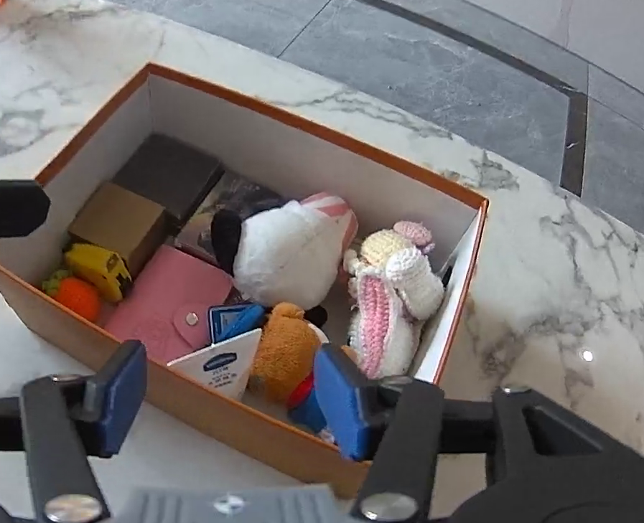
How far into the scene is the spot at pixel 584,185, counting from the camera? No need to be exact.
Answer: Approx. 120 cm
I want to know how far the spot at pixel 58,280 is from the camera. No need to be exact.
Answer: Approx. 37 cm
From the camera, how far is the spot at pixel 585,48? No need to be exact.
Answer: Approx. 147 cm
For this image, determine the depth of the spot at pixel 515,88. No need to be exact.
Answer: Approx. 133 cm
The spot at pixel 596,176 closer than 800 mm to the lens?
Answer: No
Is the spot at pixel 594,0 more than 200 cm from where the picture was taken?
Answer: No
